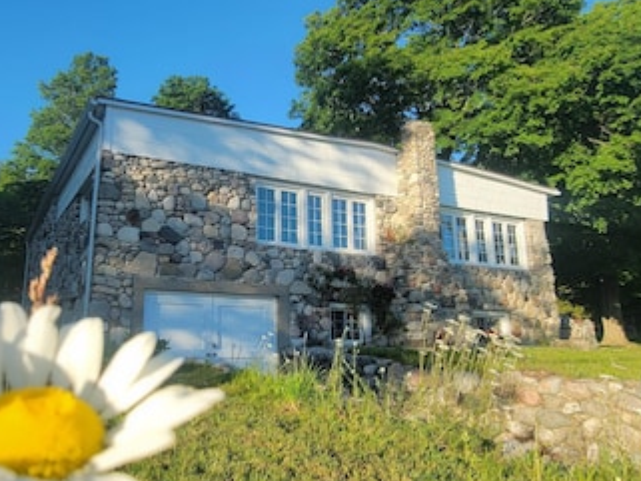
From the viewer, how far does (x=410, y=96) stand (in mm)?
20883

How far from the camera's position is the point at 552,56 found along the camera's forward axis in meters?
19.2

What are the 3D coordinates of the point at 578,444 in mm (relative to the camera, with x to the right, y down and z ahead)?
(2879, 2356, 7266)

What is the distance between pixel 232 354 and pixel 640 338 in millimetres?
19141

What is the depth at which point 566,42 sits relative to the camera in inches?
749

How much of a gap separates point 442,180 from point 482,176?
4.45 ft

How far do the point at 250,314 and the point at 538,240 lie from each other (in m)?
8.81

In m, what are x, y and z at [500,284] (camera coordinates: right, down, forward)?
(4.20, 1.09, 15.09)

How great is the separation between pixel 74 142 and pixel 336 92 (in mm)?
11233

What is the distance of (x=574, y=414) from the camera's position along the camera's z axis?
296 inches

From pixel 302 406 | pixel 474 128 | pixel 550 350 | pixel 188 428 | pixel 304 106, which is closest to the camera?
pixel 188 428

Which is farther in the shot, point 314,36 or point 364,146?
point 314,36

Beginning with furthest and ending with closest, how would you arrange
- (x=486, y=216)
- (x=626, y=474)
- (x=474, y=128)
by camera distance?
1. (x=474, y=128)
2. (x=486, y=216)
3. (x=626, y=474)

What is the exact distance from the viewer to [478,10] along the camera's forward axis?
20.4 m

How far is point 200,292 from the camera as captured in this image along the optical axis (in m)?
10.4

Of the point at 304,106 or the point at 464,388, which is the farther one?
the point at 304,106

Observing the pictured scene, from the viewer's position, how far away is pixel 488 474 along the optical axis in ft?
13.1

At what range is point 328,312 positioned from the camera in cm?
1196

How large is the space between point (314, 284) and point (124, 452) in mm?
11313

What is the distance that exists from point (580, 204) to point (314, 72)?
989 centimetres

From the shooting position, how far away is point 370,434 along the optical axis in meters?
4.69

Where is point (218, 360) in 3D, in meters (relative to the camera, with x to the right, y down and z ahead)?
(-1.92, 2.22, 10.51)

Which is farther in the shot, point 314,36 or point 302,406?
point 314,36
